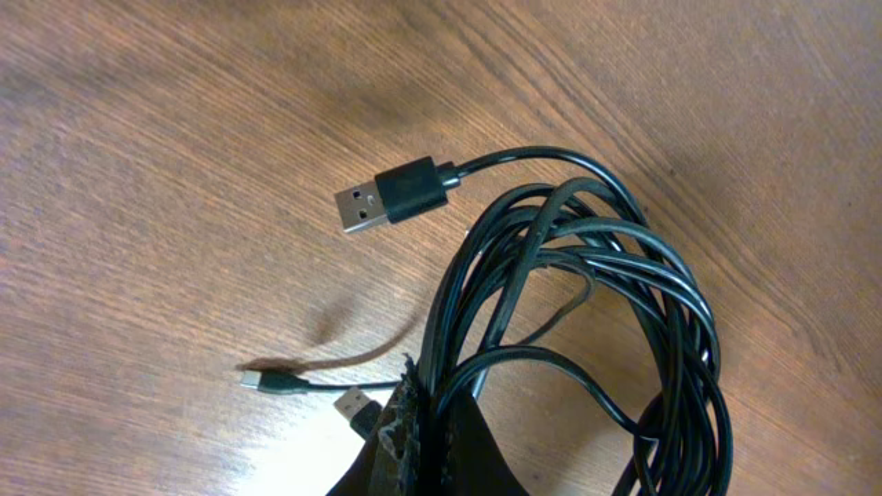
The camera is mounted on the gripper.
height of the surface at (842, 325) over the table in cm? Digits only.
0.0

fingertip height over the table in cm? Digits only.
12.2

